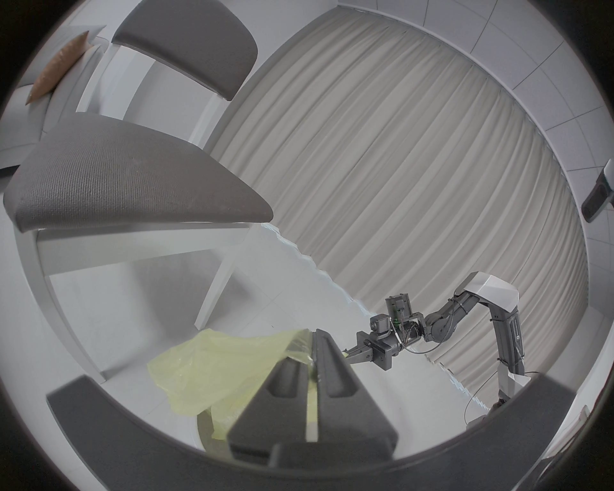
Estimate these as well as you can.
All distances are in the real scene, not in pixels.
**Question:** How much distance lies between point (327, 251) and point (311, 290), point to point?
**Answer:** I get 39.6 centimetres.

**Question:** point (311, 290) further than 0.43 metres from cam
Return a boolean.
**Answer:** True

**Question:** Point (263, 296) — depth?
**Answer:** Roughly 75.1 centimetres.

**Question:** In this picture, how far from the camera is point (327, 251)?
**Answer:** Around 133.6 centimetres.

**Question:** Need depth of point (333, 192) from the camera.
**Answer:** It's about 131.6 centimetres away.

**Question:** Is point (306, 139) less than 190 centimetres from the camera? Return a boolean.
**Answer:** True

